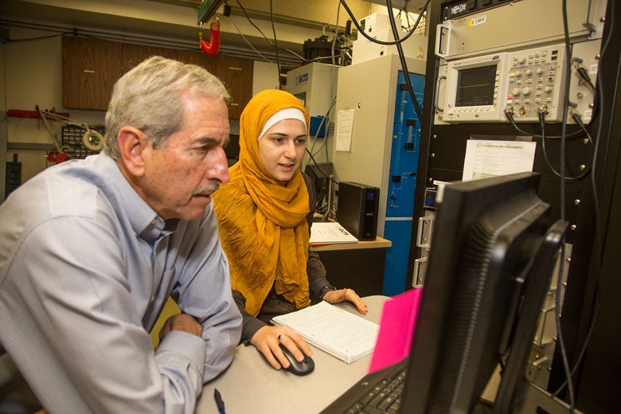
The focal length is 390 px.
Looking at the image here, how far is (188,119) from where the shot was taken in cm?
73

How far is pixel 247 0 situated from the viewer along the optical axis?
129 inches

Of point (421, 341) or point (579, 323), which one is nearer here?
point (421, 341)

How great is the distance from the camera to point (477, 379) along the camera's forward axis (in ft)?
1.34

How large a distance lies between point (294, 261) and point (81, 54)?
138 inches

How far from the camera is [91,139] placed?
11.8ft

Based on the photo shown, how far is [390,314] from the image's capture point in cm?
43

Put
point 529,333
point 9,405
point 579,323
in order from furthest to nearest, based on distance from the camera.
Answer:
1. point 579,323
2. point 9,405
3. point 529,333

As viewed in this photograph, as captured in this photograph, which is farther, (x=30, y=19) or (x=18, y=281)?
(x=30, y=19)

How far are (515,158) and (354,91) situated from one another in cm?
161

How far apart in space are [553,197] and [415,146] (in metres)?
1.43

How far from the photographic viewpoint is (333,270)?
213cm

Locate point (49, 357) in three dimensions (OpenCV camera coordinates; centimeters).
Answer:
(-40, 23, 59)

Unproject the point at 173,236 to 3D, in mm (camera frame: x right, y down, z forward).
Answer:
(-303, 66, 859)

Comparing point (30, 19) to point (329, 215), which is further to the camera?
point (30, 19)

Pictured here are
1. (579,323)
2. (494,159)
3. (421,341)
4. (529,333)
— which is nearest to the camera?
(421,341)

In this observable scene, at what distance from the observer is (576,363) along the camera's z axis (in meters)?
0.90

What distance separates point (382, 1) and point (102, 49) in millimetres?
2766

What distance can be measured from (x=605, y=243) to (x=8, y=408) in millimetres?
1224

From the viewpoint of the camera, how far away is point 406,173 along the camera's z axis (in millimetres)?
2369

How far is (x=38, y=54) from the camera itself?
3.86 meters

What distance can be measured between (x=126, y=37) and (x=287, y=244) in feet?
12.0

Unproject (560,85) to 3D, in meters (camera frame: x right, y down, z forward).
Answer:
(0.61, -0.30, 0.94)
